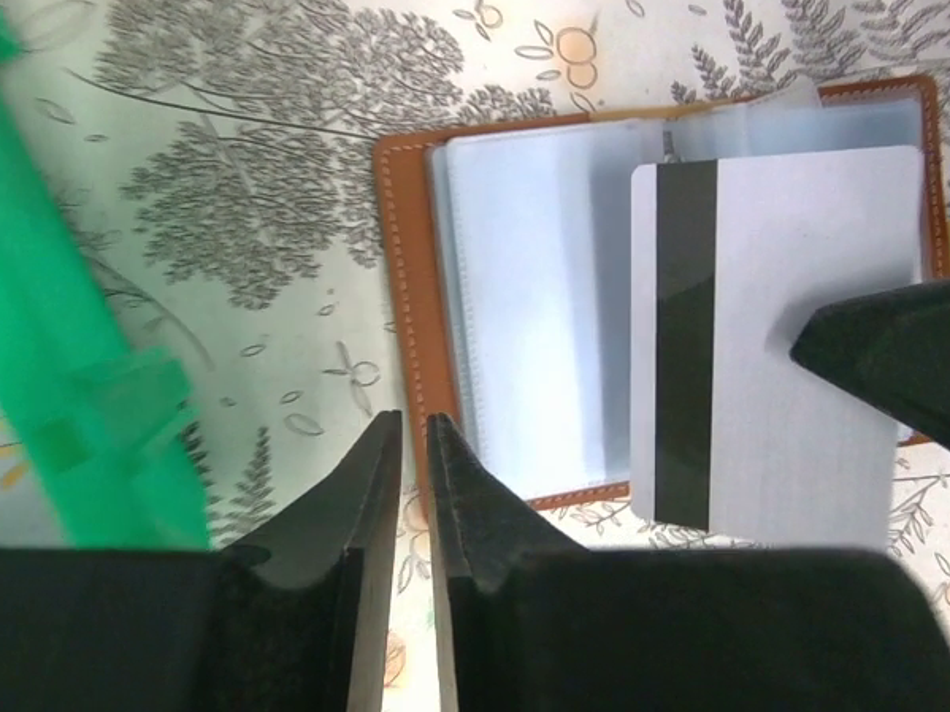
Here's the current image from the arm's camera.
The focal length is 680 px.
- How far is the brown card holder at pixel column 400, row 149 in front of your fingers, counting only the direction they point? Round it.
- 7 cm along the approach axis.
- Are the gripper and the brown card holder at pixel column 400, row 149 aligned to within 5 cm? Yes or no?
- yes
